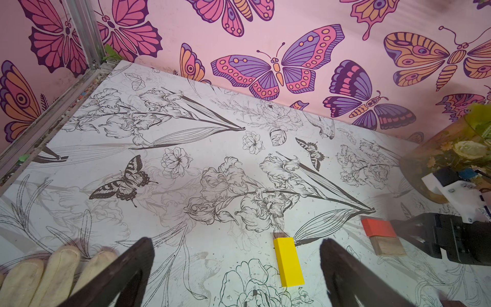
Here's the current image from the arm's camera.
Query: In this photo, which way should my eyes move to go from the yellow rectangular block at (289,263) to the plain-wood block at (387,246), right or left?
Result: Right.
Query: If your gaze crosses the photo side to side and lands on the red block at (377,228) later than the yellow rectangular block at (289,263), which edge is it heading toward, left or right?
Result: Right.
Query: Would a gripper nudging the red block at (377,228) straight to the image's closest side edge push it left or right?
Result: Right.
